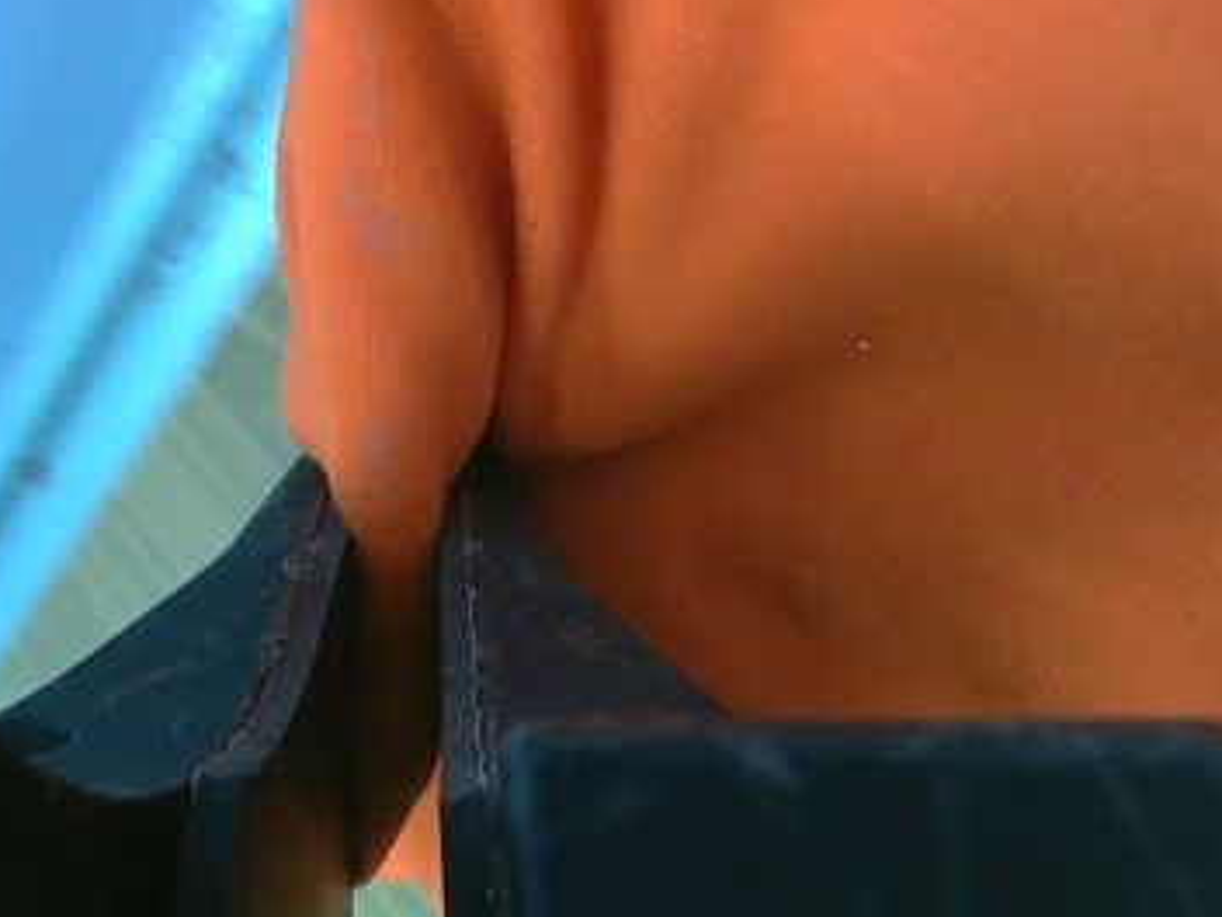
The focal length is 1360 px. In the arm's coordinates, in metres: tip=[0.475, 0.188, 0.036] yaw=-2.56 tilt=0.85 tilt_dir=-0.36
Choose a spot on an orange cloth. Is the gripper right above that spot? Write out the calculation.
Orange cloth: at (928, 78)
Where the gripper would land: (417, 470)
Offset right in the picture ≈ 0.052 m
Offset up in the picture ≈ 0.044 m
Picture right, in the arm's axes = (cos(yaw), sin(yaw)) = (cos(-2.56), sin(-2.56)) = (-0.836, -0.549)
Picture up, in the arm's axes = (-sin(yaw), cos(yaw)) = (0.549, -0.836)
Move = offset right × picture right + offset up × picture up = 0.052 × (-0.836, -0.549) + 0.044 × (0.549, -0.836) = (-0.019, -0.065) m
New position = tip + move = (0.475, 0.188) + (-0.019, -0.065) = (0.456, 0.123) m
Distance to move = √((-0.019)² + (-0.065)²) = 0.068 m
Lined up (within 0.02 m)? 0.068 ≥ 0.02, so no
